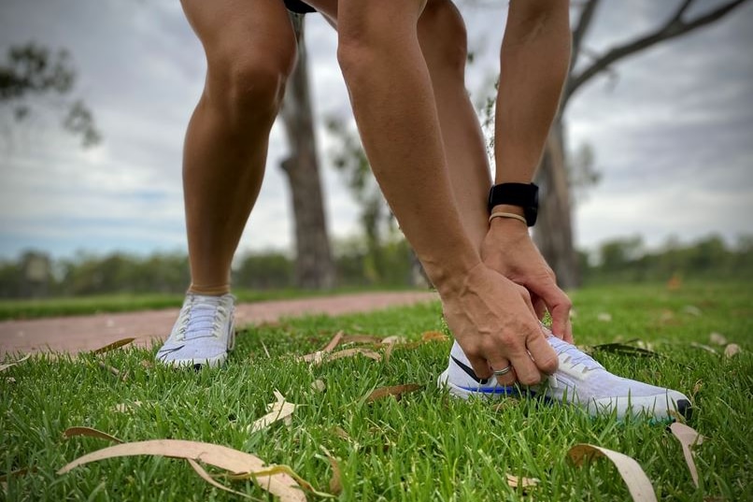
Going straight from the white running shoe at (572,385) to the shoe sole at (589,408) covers 2.9 centimetres.
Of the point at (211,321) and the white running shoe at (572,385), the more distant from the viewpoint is the point at (211,321).
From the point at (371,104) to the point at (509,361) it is 28.4 centimetres.
